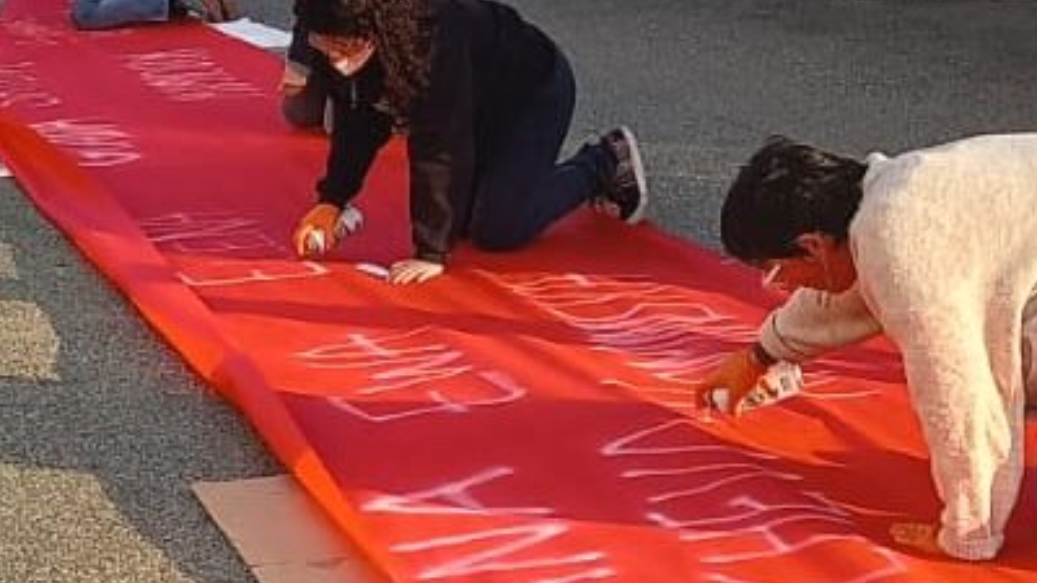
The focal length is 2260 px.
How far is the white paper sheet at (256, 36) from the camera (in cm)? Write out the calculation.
Edges: (213, 24), (285, 50)
True span ≈ 32.9 cm
Span in the image = √((285 − 213)² + (50 − 24)²) = 77 px
Distance from the camera = focal length × true span ÷ span in the image = 2260 × 32.9 ÷ 77 = 965.6 cm
